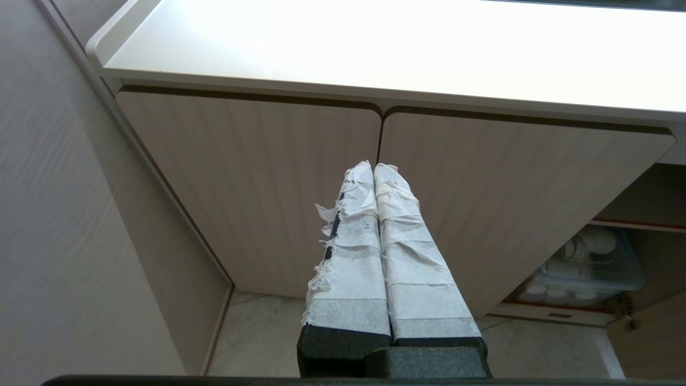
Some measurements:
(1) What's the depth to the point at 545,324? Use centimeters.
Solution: 121.0 cm
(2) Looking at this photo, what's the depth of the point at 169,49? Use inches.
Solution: 20.4 in
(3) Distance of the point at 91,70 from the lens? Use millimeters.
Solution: 546 mm
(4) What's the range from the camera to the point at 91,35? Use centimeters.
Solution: 54.4 cm
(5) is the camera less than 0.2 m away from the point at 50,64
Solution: No
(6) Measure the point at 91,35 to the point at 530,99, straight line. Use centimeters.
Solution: 65.9 cm
